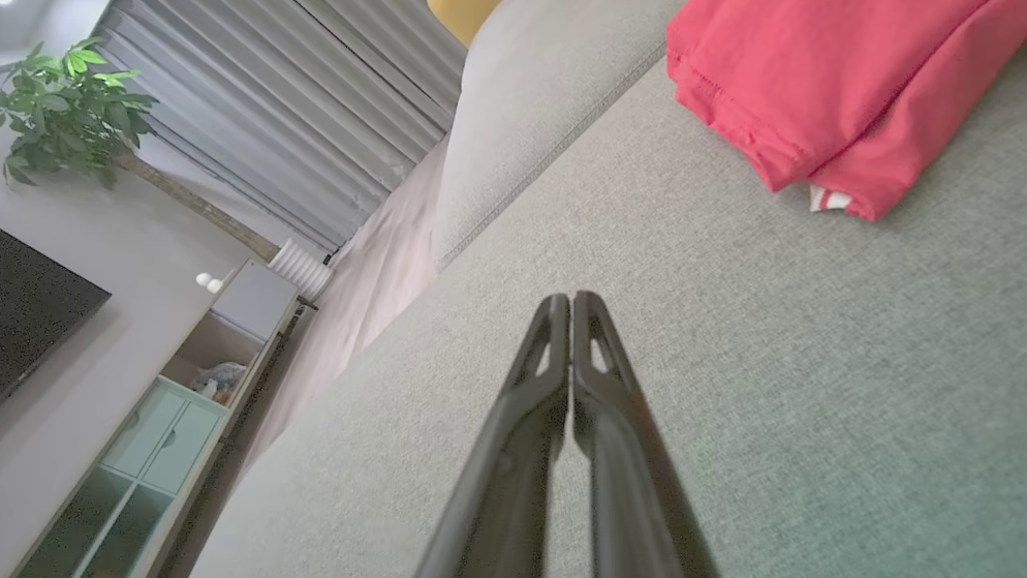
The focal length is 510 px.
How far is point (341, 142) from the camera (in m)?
3.72
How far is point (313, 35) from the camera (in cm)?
335.8
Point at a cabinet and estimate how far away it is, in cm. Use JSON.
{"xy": [173, 434], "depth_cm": 200.7}
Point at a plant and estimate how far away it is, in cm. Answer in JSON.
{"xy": [68, 111], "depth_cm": 255.7}
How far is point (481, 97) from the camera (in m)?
1.02
